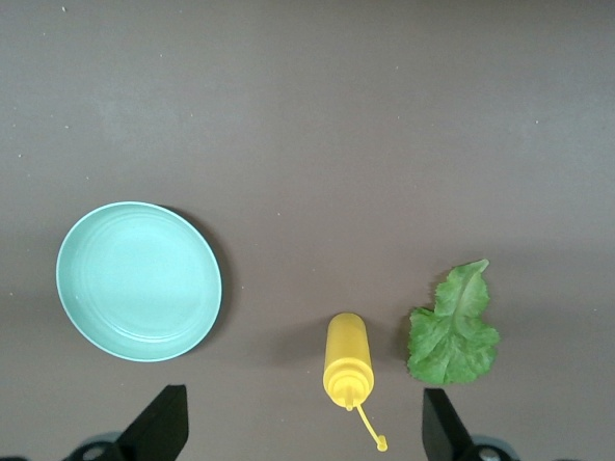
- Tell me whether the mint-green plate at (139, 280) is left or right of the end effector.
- Left, judging by the image.
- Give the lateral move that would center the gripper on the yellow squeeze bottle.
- Close to 1.0 inches to the right.
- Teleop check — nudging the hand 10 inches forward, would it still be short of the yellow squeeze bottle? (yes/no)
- no
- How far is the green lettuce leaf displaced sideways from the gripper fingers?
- It's 6.3 inches to the right.
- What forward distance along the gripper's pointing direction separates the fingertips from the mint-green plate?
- 13.2 inches from the fingertips.
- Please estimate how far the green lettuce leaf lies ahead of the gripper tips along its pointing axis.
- About 12.8 inches, forward only.
